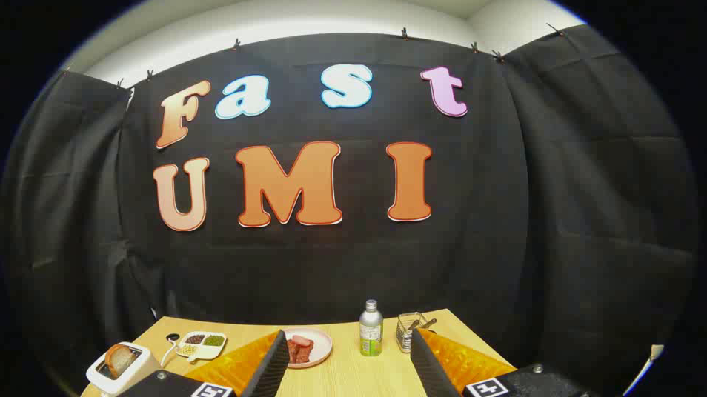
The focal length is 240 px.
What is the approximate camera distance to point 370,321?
53.7 centimetres

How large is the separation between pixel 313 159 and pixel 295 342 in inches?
26.76

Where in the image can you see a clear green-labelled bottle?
[371,327]

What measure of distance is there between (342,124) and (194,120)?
629mm

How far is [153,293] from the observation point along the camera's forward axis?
815 millimetres

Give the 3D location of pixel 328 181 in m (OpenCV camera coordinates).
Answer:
(-0.084, -0.070, 0.829)

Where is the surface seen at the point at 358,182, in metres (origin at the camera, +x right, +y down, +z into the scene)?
(0.017, -0.064, 0.839)

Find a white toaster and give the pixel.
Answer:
(131, 381)

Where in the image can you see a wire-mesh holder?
[410,332]

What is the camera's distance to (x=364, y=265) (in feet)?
2.739

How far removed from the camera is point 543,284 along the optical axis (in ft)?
2.196

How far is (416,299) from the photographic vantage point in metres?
0.835

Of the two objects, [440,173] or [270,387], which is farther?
[440,173]

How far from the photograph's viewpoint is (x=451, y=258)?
0.847 m

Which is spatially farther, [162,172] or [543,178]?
[162,172]

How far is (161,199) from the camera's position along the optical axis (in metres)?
0.812

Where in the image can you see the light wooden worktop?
(342,392)

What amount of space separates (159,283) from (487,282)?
1.515 meters

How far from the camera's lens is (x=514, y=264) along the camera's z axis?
79.4 centimetres

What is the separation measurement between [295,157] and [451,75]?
78.0cm
